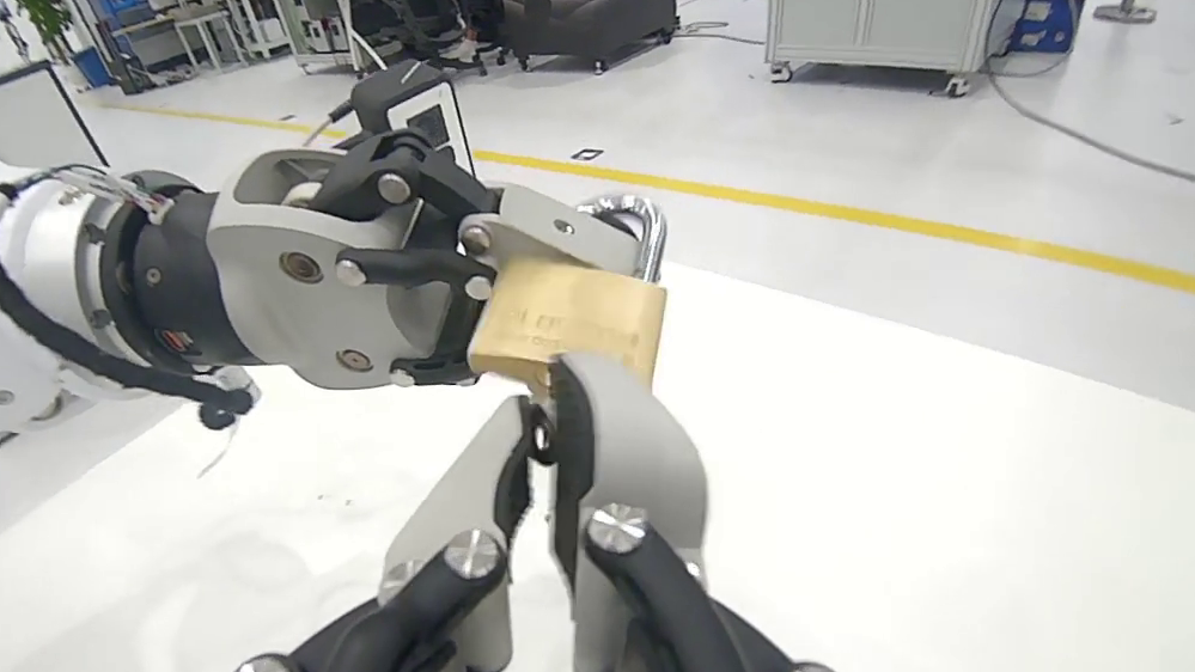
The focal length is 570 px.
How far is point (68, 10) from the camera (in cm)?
421.9
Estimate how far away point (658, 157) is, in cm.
240.3
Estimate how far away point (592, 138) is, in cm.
268.4
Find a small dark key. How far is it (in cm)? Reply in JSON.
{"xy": [532, 433], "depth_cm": 11.7}
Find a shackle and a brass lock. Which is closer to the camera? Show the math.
Shackle: pixel (638, 224), depth ≈ 17.1 cm
Brass lock: pixel (569, 328), depth ≈ 14.6 cm
Depths: 14.6 < 17.1
Closer: brass lock
